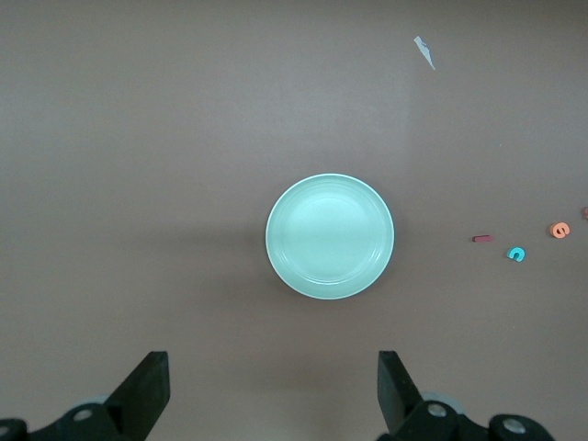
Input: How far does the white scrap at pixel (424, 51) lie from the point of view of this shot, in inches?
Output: The depth is 20.8 inches.
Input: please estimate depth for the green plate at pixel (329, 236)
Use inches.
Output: Roughly 22.3 inches.
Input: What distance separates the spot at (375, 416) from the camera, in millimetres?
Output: Close to 627 millimetres.
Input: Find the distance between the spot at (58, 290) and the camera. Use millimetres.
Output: I'd say 584 millimetres.
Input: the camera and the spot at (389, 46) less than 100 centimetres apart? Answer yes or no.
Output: Yes.
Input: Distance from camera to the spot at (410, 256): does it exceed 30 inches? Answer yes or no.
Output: No.
